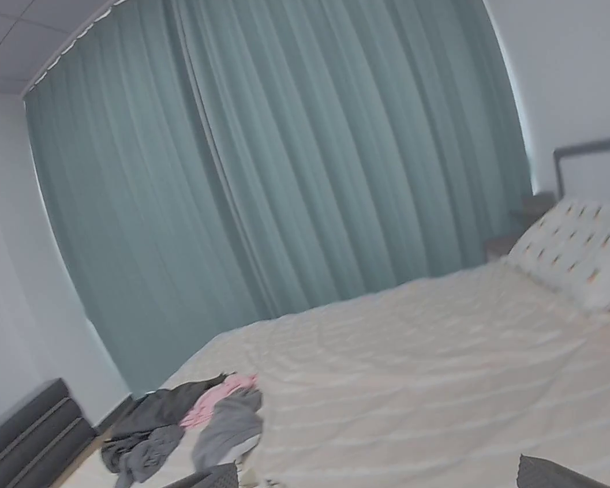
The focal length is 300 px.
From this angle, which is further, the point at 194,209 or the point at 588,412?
the point at 194,209

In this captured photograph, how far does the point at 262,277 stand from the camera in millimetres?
1840

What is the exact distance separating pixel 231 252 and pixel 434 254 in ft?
3.955

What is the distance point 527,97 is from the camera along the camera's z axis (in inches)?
49.20

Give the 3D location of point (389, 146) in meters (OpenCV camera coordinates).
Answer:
(0.438, -0.542, 1.587)

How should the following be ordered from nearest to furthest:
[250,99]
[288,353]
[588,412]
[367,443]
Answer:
[588,412] < [367,443] < [288,353] < [250,99]

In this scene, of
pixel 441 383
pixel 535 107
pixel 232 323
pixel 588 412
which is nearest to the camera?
pixel 588 412

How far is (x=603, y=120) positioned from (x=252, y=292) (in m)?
1.917

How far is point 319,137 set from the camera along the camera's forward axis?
5.482 ft

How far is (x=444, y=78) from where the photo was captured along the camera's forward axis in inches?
57.40

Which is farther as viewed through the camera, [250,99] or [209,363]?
[250,99]

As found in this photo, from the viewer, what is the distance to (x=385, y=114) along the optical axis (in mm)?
1564

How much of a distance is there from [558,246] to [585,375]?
2.032 ft

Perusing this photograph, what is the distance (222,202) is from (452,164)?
133.2cm

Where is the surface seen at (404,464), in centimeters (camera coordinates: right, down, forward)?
(15.6, 36.6, 39.2)

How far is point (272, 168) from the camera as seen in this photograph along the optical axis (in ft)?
5.775

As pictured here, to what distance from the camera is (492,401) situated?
0.443m

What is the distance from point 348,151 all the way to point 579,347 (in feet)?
4.706

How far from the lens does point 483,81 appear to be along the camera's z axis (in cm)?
140.4

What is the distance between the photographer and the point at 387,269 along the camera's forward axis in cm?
168.2

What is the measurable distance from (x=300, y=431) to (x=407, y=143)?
148.4cm

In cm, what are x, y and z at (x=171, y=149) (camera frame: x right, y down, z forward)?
(-83.7, -60.3, 186.5)

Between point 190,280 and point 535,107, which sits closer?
point 535,107
